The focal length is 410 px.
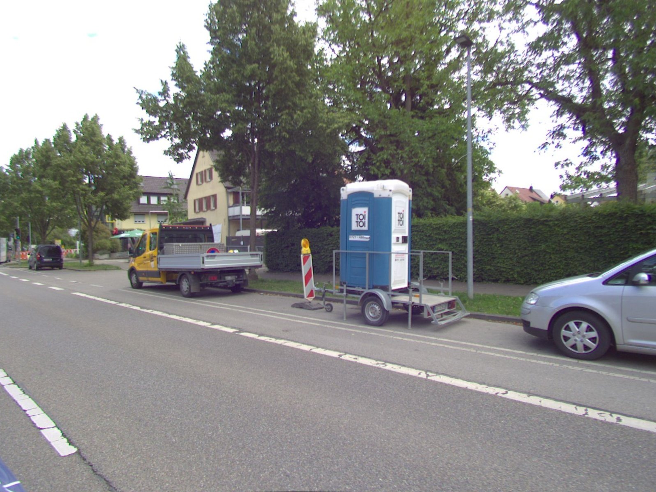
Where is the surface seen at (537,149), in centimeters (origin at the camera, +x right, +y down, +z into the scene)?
(911, -408, 1843)

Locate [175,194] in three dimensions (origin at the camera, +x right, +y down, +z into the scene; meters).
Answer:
(-24.43, -8.08, 64.25)

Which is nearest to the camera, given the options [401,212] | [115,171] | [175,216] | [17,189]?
[401,212]

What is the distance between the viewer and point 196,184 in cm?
4159

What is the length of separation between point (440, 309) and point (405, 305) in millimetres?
697

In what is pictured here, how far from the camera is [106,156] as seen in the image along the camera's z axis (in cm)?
2733

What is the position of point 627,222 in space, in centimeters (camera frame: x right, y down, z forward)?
(763, -59, 1095)

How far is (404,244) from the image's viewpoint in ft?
27.4

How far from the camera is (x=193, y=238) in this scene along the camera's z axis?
1399 cm

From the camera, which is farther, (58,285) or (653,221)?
(58,285)

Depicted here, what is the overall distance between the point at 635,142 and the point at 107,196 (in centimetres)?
2897

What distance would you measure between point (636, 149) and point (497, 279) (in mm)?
6543

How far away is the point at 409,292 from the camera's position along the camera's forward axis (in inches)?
336

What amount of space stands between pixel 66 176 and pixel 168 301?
18.5 m

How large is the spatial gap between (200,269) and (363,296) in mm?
5172

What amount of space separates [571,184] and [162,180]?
56870mm

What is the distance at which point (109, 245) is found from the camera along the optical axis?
43.3m

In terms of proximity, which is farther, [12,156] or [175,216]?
[175,216]

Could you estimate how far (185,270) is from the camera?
11.7m

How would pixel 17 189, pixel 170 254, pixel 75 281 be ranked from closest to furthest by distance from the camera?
pixel 170 254 → pixel 75 281 → pixel 17 189

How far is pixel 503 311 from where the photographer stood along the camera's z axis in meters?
8.64

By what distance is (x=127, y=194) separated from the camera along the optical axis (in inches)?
1079

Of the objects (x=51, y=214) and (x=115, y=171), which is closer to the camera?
(x=115, y=171)
